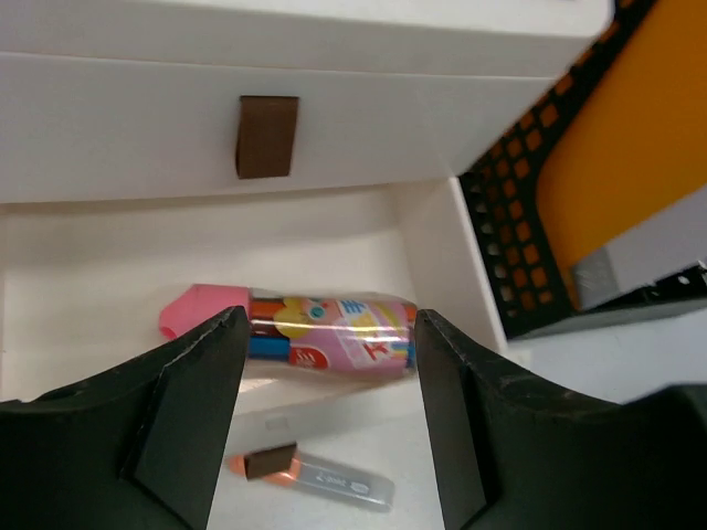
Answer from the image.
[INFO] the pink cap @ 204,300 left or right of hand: left
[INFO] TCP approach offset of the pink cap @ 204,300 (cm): 3.9
